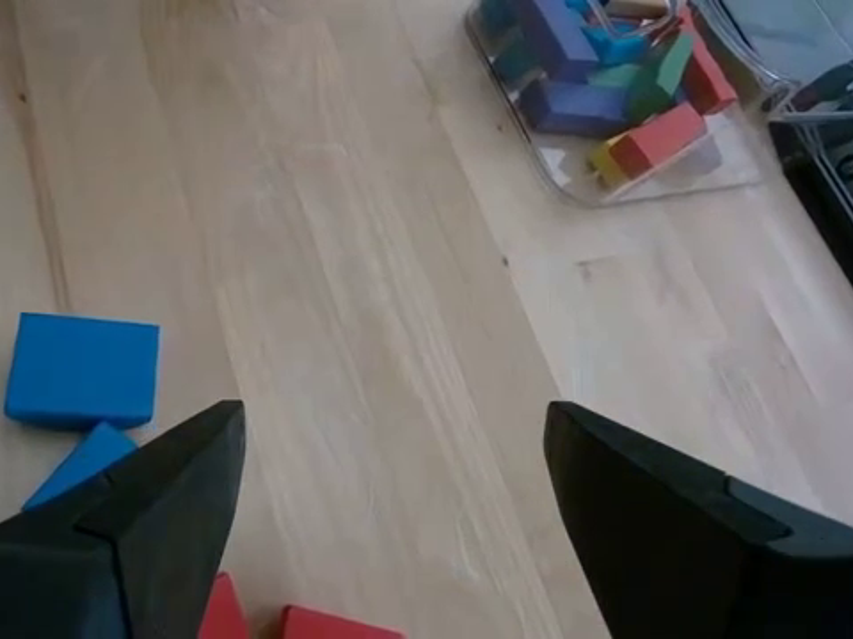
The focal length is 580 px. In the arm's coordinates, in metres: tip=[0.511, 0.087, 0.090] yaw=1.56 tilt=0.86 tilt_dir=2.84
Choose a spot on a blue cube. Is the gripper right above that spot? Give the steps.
Blue cube: at (82, 371)
Going straight down, the gripper lands at: (285, 496)
Error right in the picture ≈ -0.066 m
Error up in the picture ≈ 0.027 m
Picture right, in the arm's axes = (cos(yaw), sin(yaw)) = (cos(1.56), sin(1.56)) = (0.011, 1.000)
Picture up, in the arm's axes = (-sin(yaw), cos(yaw)) = (-1.000, 0.011)
Move = error right × picture right + error up × picture up = -0.066 × (0.011, 1.000) + 0.027 × (-1.000, 0.011) = (-0.028, -0.066) m
Goal = tip + move = (0.511, 0.087) + (-0.028, -0.066) = (0.483, 0.021) m
Length of the move = √((-0.028)² + (-0.066)²) = 0.072 m
Lined up (within 0.02 m)? 0.072 ≥ 0.02, so no
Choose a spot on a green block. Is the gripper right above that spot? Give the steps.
Green block: at (654, 86)
Going straight down, the gripper lands at: (285, 496)
Error right in the picture ≈ 0.192 m
Error up in the picture ≈ 0.229 m
Picture right, in the arm's axes = (cos(yaw), sin(yaw)) = (cos(1.56), sin(1.56)) = (0.011, 1.000)
Picture up, in the arm's axes = (-sin(yaw), cos(yaw)) = (-1.000, 0.011)
Move = error right × picture right + error up × picture up = 0.192 × (0.011, 1.000) + 0.229 × (-1.000, 0.011) = (-0.227, 0.195) m
Goal = tip + move = (0.511, 0.087) + (-0.227, 0.195) = (0.284, 0.282) m
Length of the move = √((-0.227)² + 0.195²) = 0.299 m
Lined up (within 0.02 m)? 0.299 ≥ 0.02, so no
